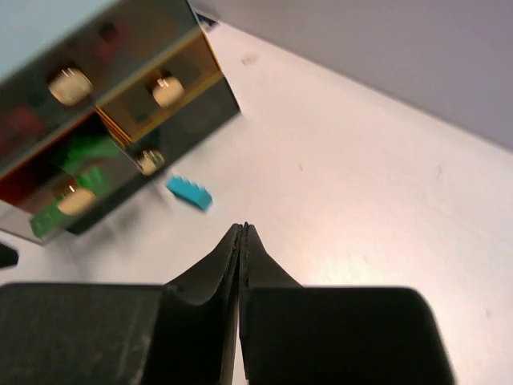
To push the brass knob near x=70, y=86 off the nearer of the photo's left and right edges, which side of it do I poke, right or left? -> Right
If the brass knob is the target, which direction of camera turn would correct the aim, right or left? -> Left
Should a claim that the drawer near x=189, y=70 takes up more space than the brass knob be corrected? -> No
